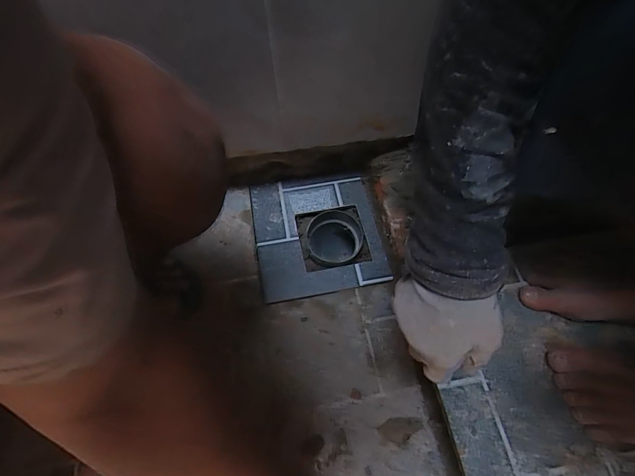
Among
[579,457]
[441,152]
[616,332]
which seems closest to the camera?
[441,152]

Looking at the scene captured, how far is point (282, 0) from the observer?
340mm

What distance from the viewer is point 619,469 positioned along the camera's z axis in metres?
0.38

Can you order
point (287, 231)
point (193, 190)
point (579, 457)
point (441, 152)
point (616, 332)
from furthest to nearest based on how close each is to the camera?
1. point (287, 231)
2. point (616, 332)
3. point (579, 457)
4. point (441, 152)
5. point (193, 190)

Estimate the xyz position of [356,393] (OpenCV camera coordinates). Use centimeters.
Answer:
(5.4, 21.3, 48.2)

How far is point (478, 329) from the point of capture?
0.28m

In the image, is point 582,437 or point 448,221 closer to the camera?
point 448,221

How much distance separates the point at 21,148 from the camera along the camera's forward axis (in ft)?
0.40

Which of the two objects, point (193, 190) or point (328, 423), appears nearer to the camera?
point (193, 190)

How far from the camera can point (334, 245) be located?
2.217ft

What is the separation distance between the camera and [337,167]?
24.78 inches

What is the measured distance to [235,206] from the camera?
61.8cm

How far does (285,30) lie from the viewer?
1.252 ft

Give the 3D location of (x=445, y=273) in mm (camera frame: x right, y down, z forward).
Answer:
(101, 28, 277)

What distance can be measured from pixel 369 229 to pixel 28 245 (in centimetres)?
50.7

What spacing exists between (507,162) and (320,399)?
0.38 metres

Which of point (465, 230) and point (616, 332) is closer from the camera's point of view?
point (465, 230)

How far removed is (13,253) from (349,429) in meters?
0.44

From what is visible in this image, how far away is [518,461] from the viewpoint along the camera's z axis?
0.38 meters

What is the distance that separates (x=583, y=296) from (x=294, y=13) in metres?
0.46

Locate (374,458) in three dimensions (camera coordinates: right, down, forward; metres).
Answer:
(0.073, 0.282, 0.449)

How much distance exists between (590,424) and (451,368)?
22.5 cm

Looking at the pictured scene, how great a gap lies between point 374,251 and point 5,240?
19.80 inches
